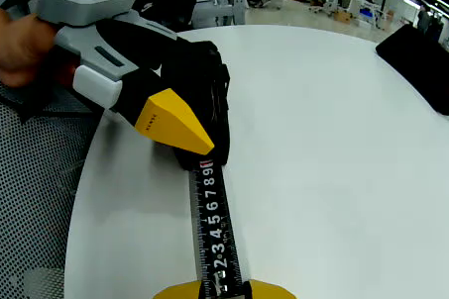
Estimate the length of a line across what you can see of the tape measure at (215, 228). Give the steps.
Physical size ≈ 2.1 cm
Endpoints: (196, 232), (231, 226)
Size in the image = √((231 - 196)² + (232 - 226)²) = 36 px
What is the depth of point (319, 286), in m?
0.12
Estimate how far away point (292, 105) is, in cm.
21.7
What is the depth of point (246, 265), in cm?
13.4
